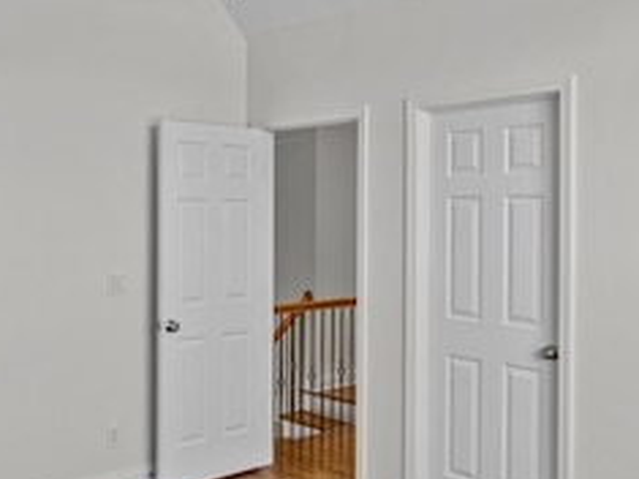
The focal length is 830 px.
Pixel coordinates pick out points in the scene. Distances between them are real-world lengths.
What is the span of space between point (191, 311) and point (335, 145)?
15.3ft

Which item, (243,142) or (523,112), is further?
(243,142)

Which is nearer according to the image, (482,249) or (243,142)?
(482,249)

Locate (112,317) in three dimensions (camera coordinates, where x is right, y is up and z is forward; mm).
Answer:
(-1157, -428, 4478)

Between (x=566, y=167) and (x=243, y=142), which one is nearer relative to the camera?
(x=566, y=167)

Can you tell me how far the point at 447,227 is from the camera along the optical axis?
4.29m

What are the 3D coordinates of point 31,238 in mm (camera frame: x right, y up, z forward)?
(-1486, 8, 4089)

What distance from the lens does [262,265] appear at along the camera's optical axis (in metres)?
5.09

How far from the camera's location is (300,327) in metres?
6.55

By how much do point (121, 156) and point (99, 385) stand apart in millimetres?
1261

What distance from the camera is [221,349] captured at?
16.0ft

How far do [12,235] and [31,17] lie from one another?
112cm

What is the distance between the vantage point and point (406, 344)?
436cm

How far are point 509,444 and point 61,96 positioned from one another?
2828mm

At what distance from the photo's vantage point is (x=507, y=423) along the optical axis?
4068 millimetres

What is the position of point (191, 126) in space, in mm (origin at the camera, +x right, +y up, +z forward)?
(-741, 643, 4625)

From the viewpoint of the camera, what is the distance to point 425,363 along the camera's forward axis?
4354 mm

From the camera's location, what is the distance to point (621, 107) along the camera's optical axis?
3564 mm

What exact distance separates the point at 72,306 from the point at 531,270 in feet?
7.60

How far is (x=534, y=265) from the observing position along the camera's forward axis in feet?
13.0

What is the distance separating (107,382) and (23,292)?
0.73 meters
